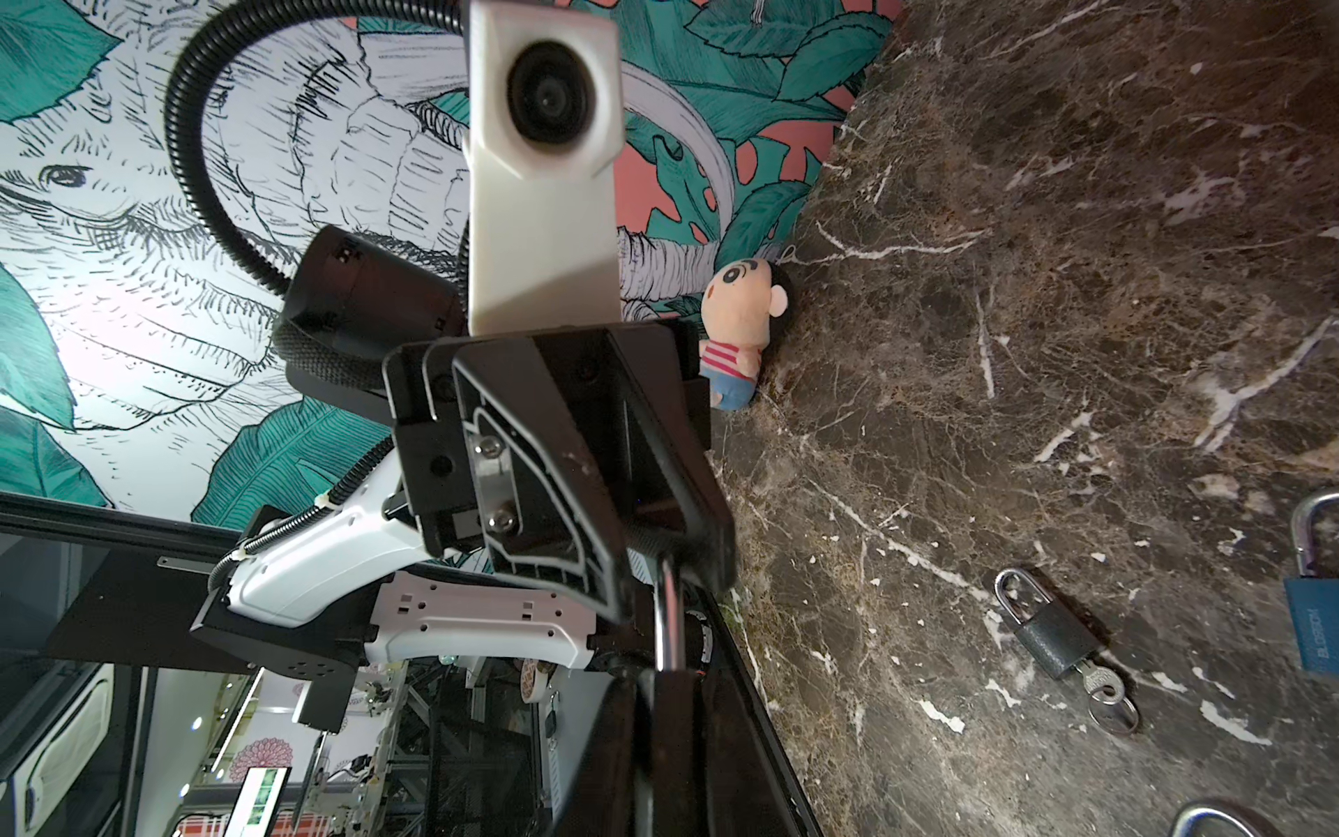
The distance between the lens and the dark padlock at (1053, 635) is 26 cm.
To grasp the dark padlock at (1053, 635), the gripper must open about 3 cm.
